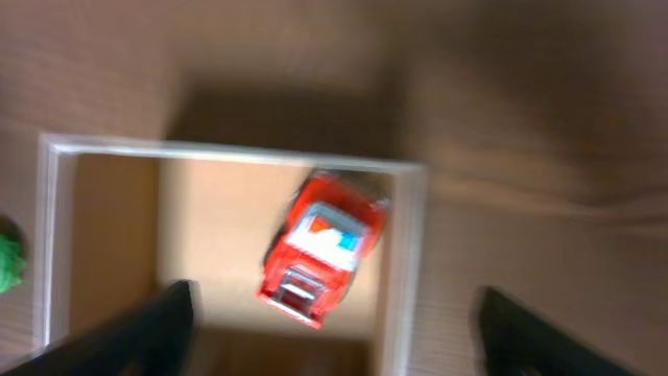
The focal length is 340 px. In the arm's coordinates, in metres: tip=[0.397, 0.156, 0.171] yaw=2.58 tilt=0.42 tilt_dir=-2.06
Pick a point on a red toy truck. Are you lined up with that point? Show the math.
Red toy truck: pixel (326, 238)
Where the gripper would land: (337, 243)
Offset right in the image ≈ -0.007 m
Offset up in the image ≈ 0.002 m
Image right, in the arm's axes = (cos(yaw), sin(yaw)) = (cos(2.58), sin(2.58)) = (-0.846, 0.533)
Image up, in the arm's axes = (-sin(yaw), cos(yaw)) = (-0.533, -0.846)
Move = offset right × image right + offset up × image up = -0.007 × (-0.846, 0.533) + 0.002 × (-0.533, -0.846) = (0.005, -0.005) m
New position = tip + move = (0.397, 0.156) + (0.005, -0.005) = (0.402, 0.151) m
Length of the move = √(0.005² + (-0.005)²) = 0.007 m
Lined up (within 0.02 m)? 0.007 < 0.02, so yes
